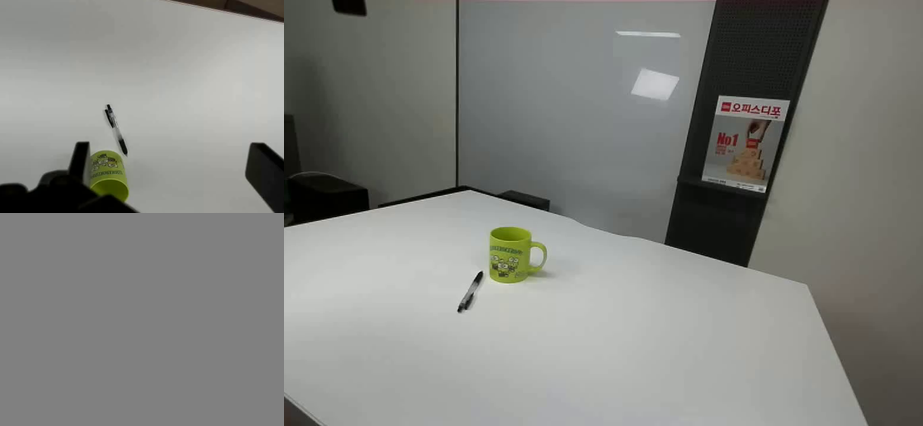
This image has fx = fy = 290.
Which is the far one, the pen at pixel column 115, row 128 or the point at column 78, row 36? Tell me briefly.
The pen at pixel column 115, row 128 is further away.
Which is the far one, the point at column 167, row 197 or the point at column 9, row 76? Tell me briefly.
The point at column 167, row 197 is further away.
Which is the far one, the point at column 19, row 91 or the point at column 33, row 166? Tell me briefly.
The point at column 33, row 166 is further away.
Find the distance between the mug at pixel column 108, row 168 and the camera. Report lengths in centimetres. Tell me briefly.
Somewhere near 59.8 cm.
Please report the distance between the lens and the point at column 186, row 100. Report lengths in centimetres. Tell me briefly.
The camera is 62.9 cm from the point at column 186, row 100.
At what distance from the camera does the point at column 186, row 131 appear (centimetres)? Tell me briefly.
Roughly 66.9 cm.
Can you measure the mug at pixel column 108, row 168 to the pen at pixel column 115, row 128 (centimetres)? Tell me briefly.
My estimate is 8.6 cm.
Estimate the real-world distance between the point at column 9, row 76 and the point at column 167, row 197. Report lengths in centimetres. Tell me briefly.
Roughly 48.8 cm in a straight line.
